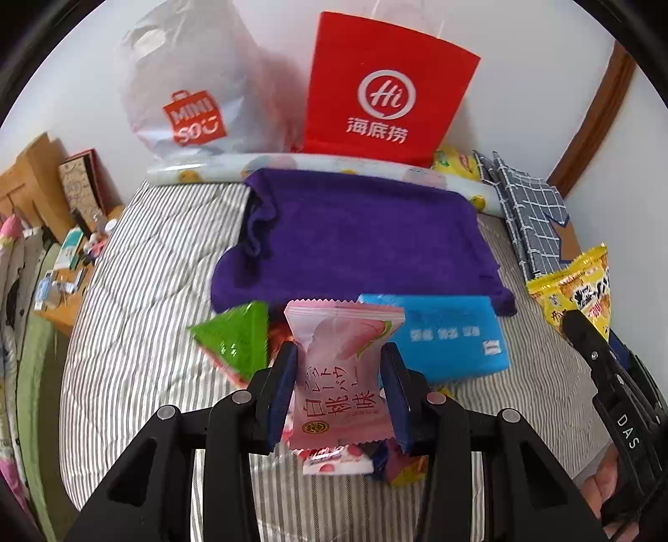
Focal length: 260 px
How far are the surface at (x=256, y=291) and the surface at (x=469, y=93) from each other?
54.6 cm
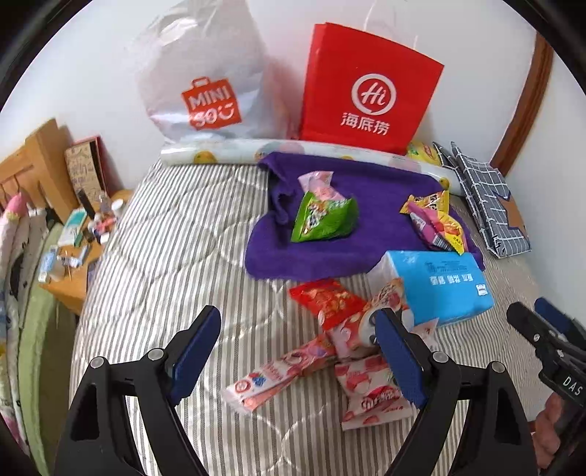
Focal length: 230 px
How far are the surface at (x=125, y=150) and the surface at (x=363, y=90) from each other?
62.8 cm
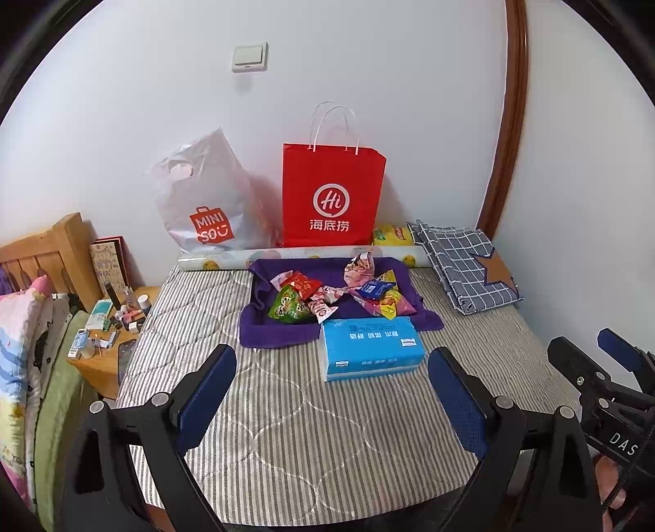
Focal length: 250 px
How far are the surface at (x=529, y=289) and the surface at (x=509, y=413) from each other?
78.5 cm
